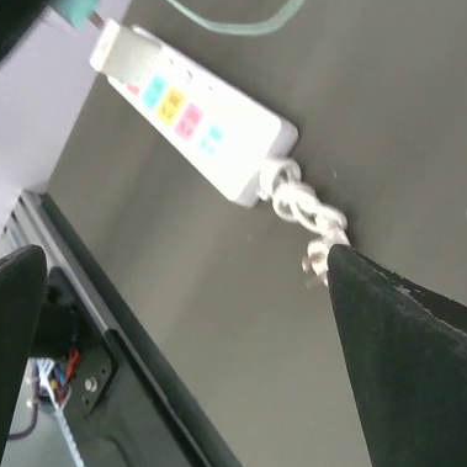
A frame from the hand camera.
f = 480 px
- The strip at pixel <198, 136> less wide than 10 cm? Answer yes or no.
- yes
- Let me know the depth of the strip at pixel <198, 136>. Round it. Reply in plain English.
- The camera's distance to the strip at pixel <198, 136> comes out to 45 cm.
